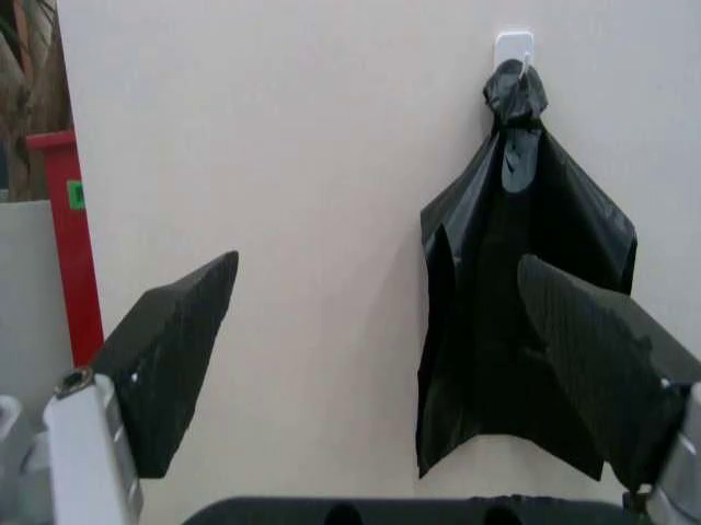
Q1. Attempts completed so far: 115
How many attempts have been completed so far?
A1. So far, 115 attempts have been completed.

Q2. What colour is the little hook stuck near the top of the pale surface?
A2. The hook is white.

Q3. Who's farther from the camera here, point (22,317) or the white wall hook at (513,48)?
A3. Point (22,317).

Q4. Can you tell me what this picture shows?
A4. A black plastic bag hangs from a hook on a pale upright surface, with the dark fingers of a gripper reaching in from both sides and something red at the left.

